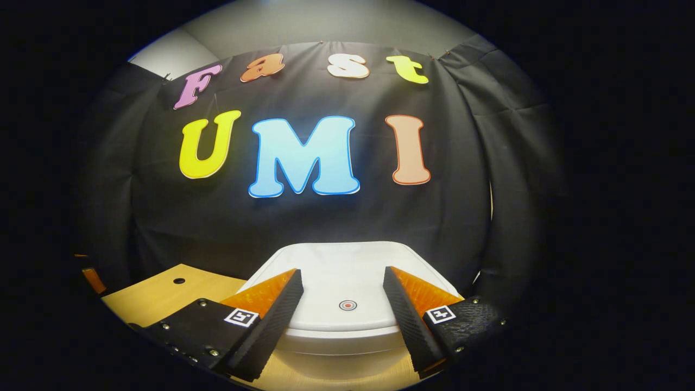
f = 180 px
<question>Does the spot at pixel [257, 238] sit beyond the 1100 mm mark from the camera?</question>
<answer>No</answer>
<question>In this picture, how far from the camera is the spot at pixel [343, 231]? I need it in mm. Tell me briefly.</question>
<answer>Roughly 534 mm.</answer>
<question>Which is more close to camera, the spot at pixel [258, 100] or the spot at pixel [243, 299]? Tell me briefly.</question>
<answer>The spot at pixel [243, 299], I think.</answer>
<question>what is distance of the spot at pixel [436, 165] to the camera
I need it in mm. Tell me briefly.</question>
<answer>Somewhere near 564 mm.</answer>
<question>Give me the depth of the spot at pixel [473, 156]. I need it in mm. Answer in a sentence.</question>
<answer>I'd estimate 543 mm.</answer>
